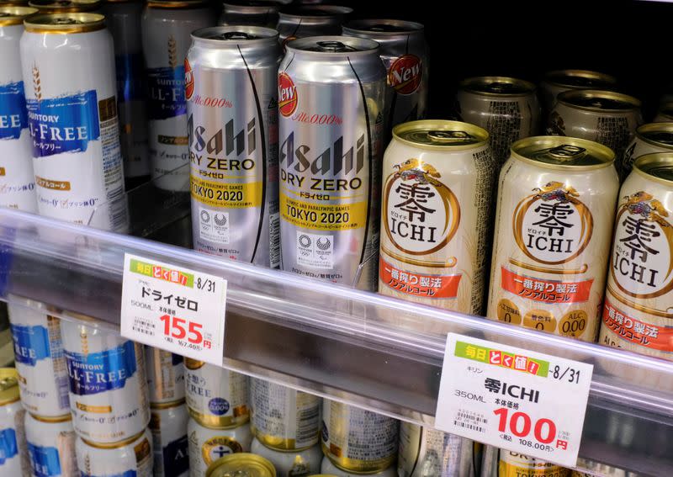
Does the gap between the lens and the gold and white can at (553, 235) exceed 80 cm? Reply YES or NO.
NO
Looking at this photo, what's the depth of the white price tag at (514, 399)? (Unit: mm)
601
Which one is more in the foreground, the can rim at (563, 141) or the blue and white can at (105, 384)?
can rim
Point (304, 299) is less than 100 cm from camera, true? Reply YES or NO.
YES
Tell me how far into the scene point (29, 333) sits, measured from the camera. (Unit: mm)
896
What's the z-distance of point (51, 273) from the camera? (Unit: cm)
72.0
